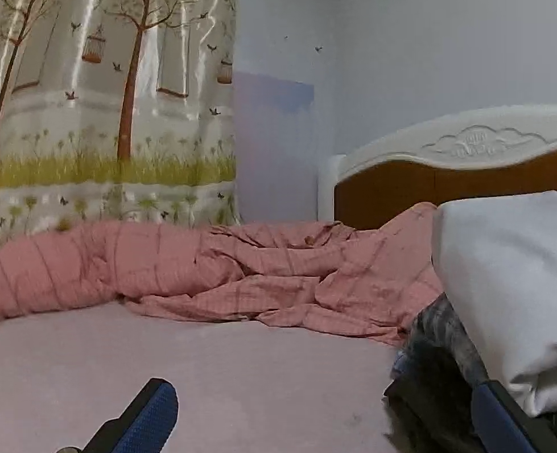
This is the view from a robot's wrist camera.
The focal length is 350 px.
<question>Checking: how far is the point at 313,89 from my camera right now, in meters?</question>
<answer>About 1.533 meters.</answer>
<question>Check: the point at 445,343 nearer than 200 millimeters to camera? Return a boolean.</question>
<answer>False</answer>
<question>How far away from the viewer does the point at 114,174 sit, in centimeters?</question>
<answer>About 104.7 centimeters.</answer>
